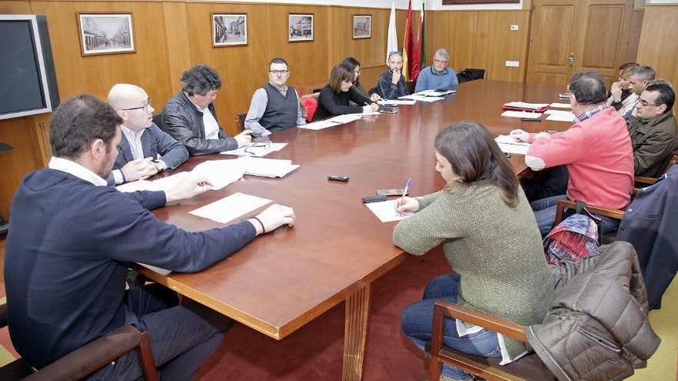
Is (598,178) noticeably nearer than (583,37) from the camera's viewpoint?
Yes

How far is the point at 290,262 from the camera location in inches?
60.4

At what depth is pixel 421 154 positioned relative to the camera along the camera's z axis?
2.81m

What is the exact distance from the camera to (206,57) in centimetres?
540

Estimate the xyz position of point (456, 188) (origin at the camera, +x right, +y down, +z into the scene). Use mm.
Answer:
(354, -5, 1486)

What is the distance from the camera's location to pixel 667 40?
6.66 meters

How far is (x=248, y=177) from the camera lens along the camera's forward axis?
240cm

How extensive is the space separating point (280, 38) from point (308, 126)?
10.1 feet

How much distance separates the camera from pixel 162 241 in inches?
54.4

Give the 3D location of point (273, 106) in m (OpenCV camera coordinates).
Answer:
(-0.53, -0.67, 3.94)

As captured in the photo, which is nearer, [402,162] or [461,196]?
[461,196]

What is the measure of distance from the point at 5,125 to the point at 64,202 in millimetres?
3037

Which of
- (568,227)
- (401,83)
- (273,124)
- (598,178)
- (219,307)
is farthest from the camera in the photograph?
(401,83)

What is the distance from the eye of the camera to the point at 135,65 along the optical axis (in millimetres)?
4672

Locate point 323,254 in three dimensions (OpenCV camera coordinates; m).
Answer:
(-0.05, 0.21, 1.58)

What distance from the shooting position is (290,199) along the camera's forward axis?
208 cm

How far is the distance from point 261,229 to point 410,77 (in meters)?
7.70

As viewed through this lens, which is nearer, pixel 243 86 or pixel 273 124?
pixel 273 124

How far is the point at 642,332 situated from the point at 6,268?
1738 millimetres

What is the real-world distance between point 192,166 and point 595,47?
7.67 meters

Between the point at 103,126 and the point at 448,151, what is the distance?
1018 millimetres

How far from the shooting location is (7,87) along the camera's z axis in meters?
3.49

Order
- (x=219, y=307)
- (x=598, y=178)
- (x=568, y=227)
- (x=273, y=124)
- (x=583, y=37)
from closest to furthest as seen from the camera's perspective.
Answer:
1. (x=219, y=307)
2. (x=568, y=227)
3. (x=598, y=178)
4. (x=273, y=124)
5. (x=583, y=37)
